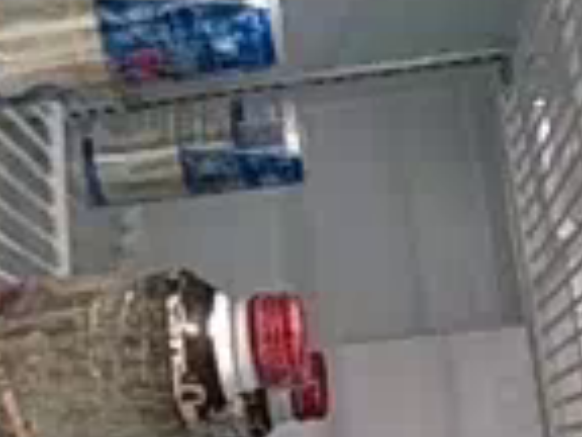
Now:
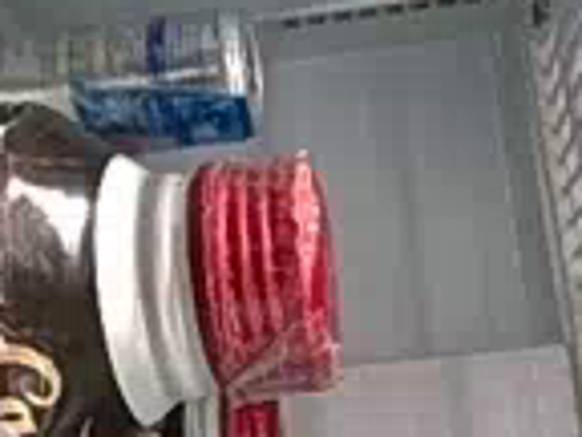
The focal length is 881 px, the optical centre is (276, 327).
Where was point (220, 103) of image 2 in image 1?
[281, 161]
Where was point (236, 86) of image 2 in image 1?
[292, 150]
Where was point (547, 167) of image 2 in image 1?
[512, 193]
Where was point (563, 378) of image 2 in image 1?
[524, 349]
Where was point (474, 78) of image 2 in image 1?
[458, 122]
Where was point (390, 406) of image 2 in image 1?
[395, 371]
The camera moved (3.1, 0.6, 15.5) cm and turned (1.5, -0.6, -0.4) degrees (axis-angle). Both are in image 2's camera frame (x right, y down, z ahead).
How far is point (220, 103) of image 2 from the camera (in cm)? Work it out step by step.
In image 1: (281, 161)
Lens distortion: small
Corrected for the turn = (281, 161) rotated by (-1.5, 0.6, 0.4) degrees = (291, 185)
Parallax in y = 185 - 103 = 82 px
Pixels from centre = 185 - 327 = -142 px
Depth = (focal length * move down - pixels from centre * move ahead) / parallax = (881 * 0.6 - (-142) * 15.5) / 82 = (528.6 - (-2201)) / 82 = 2729.6 / 82 = 33.3 cm
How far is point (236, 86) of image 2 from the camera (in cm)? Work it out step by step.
In image 1: (292, 150)
Lens distortion: small
Corrected for the turn = (292, 150) rotated by (-1.5, 0.6, 0.4) degrees = (302, 174)
Parallax in y = 174 - 86 = 88 px
Pixels from centre = 174 - 327 = -153 px
Depth = (focal length * move down - pixels from centre * move ahead) / parallax = (881 * 0.6 - (-153) * 15.5) / 88 = (528.6 - (-2371.5)) / 88 = 2900.1 / 88 = 33.0 cm
